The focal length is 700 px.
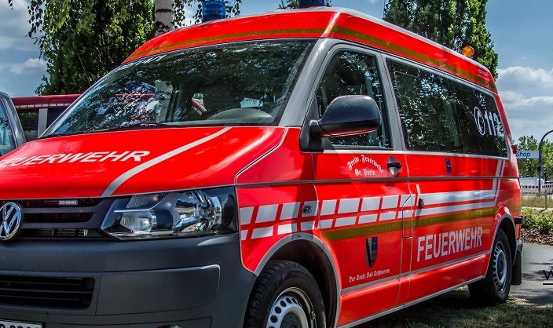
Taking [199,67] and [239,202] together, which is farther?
[199,67]

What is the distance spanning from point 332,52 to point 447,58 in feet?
7.25

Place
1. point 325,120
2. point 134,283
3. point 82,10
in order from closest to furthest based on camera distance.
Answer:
point 134,283
point 325,120
point 82,10

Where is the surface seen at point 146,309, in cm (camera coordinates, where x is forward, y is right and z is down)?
(317, -59, 66)

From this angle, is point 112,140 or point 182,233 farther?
point 112,140

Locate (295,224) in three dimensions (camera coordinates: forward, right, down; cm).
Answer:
(374, 10, 33)

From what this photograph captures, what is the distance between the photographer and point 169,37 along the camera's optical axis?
507cm

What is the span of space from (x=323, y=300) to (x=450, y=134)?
7.78 ft

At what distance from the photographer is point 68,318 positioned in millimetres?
3228

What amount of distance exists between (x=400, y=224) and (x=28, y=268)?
8.07 feet

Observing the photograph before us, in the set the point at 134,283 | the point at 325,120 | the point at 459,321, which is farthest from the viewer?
the point at 459,321

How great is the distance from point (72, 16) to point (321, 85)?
10.8 metres

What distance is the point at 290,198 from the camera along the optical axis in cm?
371

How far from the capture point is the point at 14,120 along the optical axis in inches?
287

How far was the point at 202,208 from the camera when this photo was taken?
3252 millimetres

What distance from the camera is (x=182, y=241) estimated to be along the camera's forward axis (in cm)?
318

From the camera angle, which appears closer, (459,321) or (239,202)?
(239,202)

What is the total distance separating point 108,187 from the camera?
10.6ft

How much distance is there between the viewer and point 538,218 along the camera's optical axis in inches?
679

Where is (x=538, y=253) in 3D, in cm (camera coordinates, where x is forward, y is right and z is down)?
(1256, 481, 165)

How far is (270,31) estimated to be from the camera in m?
4.59

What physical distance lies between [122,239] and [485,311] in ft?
14.5

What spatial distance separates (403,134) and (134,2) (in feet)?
55.9
